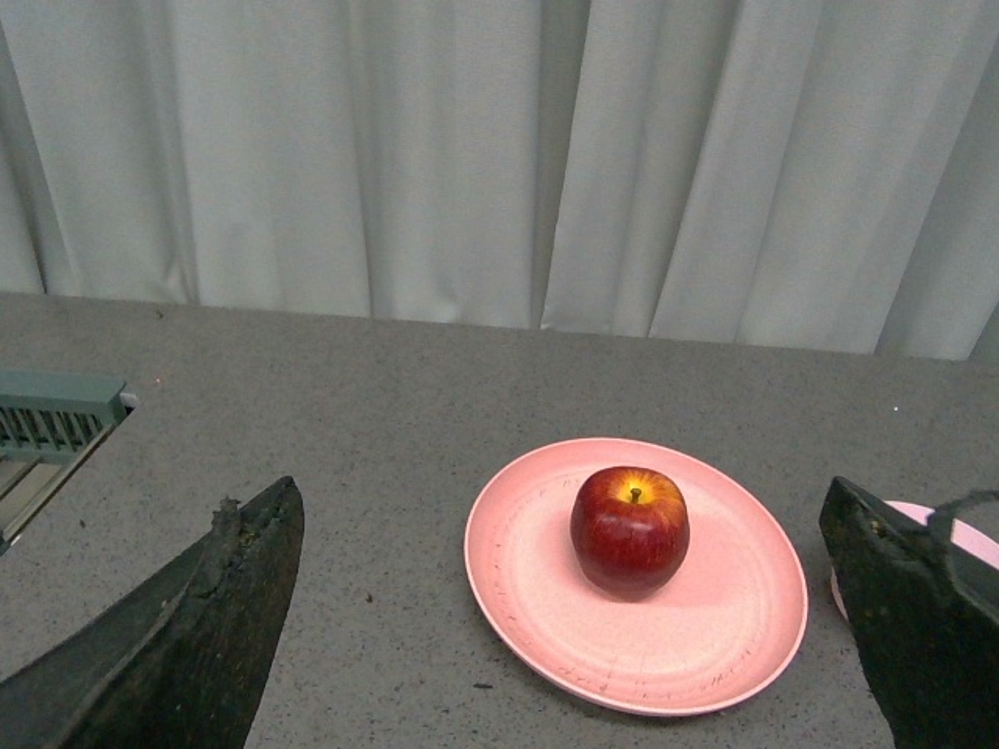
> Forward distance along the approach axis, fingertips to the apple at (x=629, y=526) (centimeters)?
20.8
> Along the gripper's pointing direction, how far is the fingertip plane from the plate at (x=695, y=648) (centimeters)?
17.5
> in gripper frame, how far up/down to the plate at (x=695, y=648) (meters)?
down by 0.272
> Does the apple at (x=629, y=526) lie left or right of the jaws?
right
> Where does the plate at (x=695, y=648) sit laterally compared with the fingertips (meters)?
right by 0.114
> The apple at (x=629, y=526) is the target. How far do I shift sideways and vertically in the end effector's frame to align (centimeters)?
right by 7.1, then down by 20.0
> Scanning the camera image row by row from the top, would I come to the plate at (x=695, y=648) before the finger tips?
no
